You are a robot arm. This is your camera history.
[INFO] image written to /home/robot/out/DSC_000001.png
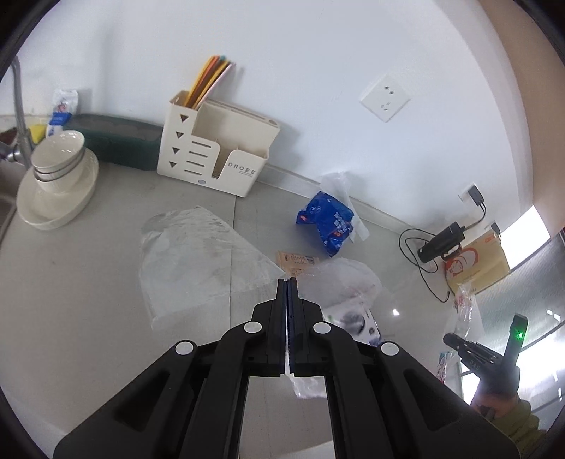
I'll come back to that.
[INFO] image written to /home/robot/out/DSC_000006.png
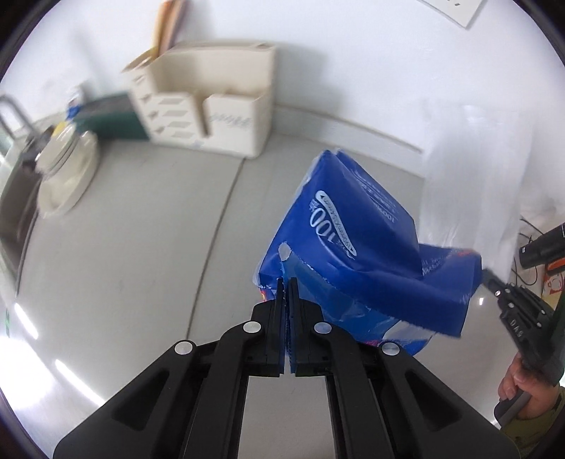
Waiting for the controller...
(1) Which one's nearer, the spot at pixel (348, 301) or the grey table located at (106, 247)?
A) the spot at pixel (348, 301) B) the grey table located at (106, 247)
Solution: A
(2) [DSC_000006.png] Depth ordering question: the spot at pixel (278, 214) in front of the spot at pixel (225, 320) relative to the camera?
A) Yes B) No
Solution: B
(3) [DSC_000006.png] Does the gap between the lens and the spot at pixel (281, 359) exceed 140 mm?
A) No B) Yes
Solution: A
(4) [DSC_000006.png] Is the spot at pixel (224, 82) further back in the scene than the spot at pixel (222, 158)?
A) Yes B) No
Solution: B
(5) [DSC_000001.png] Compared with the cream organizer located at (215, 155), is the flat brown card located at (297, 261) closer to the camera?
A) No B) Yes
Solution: A
